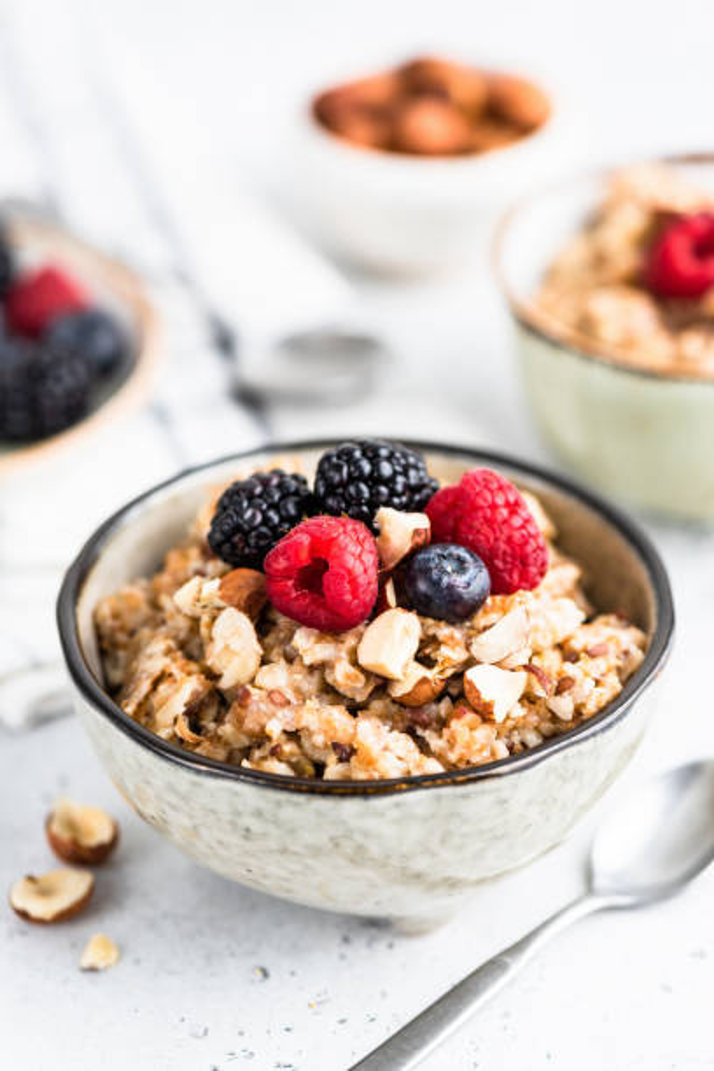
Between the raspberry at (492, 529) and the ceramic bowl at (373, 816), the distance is 2.7 inches.
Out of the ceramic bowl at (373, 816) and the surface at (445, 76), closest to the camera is the ceramic bowl at (373, 816).
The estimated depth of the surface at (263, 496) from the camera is 15.8 inches.
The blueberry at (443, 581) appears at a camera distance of 15.2 inches.
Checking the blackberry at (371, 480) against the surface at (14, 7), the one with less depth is the blackberry at (371, 480).
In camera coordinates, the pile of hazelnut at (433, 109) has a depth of 26.5 inches.
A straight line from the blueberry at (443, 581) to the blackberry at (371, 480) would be 1.1 inches long.
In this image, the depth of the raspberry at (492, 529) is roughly 15.6 inches.
